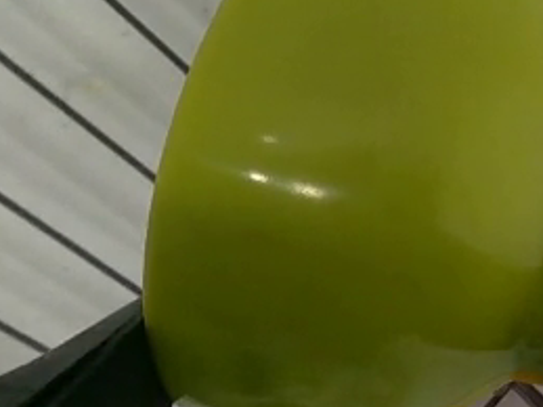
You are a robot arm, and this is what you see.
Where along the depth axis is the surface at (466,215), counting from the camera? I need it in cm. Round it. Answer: 11 cm
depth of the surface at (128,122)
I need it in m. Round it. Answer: 0.26 m
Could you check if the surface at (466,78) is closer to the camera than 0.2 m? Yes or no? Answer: Yes
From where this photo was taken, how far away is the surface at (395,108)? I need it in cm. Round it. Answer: 11 cm
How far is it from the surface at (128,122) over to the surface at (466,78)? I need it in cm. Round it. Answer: 16 cm
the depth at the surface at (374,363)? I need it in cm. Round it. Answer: 12 cm
